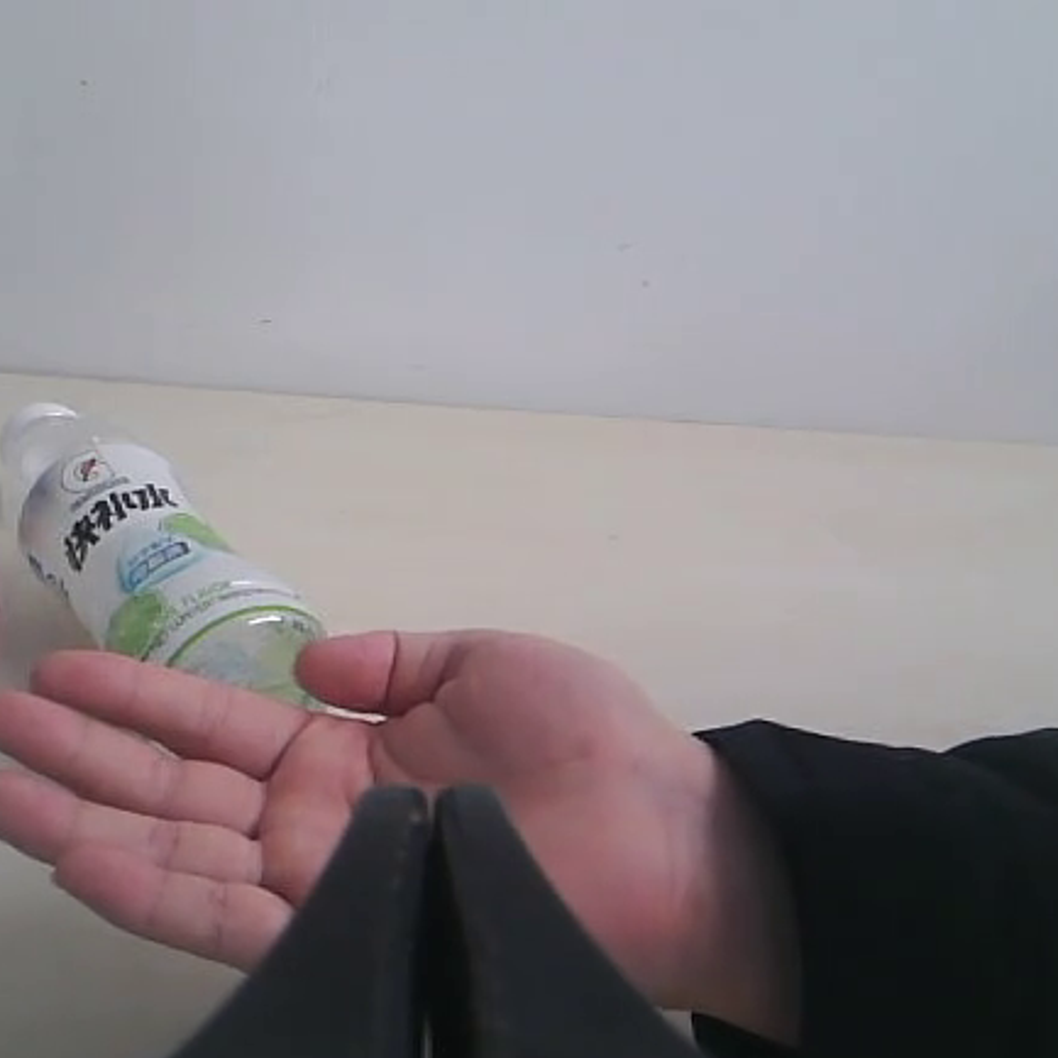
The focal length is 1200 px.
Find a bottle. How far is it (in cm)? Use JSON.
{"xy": [98, 511], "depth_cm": 44.0}
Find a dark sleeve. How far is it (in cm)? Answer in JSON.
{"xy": [1000, 893], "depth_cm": 21.8}
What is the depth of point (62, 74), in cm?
59.5
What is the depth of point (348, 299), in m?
0.652
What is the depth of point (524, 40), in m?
0.572
